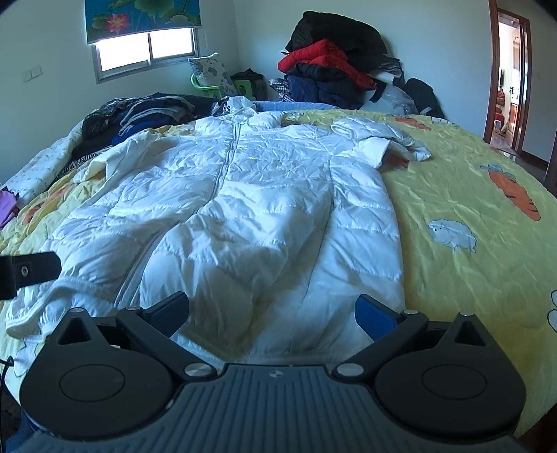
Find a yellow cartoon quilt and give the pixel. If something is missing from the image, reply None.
column 470, row 195
